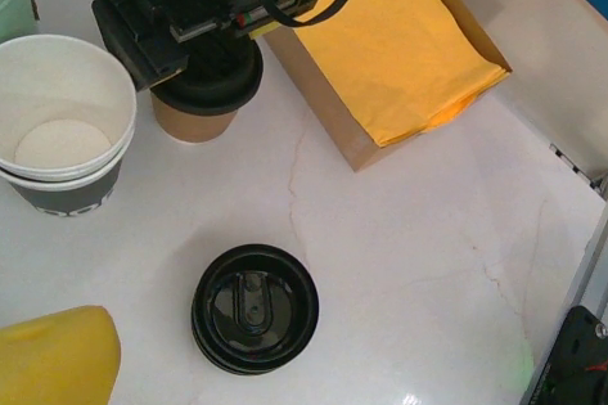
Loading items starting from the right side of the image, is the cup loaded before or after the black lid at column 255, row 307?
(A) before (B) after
B

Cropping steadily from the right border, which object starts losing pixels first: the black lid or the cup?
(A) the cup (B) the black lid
B

